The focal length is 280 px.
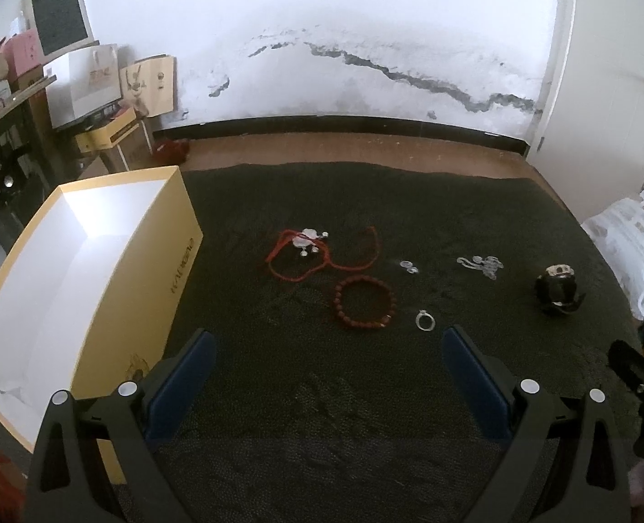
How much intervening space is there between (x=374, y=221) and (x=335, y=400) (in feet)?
0.75

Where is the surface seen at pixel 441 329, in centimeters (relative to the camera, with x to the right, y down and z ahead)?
(12.0, 7.0, 25.8)

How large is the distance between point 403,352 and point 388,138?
148.2 cm

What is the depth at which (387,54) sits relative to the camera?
1128 mm

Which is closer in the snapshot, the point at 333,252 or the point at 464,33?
the point at 333,252

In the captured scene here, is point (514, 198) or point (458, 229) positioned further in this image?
point (514, 198)

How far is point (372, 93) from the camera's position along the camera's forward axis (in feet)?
4.30

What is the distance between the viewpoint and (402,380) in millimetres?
227

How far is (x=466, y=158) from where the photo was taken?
1.36 meters

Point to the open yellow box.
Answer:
(75, 274)

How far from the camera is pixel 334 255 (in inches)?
12.65

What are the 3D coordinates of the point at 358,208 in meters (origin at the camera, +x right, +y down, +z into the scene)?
(0.050, -0.073, 0.375)

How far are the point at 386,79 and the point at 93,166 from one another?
1.52 m

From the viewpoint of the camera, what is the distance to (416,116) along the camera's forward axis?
1.39 metres

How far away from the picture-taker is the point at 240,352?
24.5 centimetres

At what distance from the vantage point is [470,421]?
0.20 meters

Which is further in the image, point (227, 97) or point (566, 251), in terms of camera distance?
point (227, 97)

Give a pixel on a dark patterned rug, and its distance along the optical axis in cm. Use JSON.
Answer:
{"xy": [325, 410], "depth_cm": 21.2}

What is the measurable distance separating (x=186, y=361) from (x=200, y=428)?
0.548ft
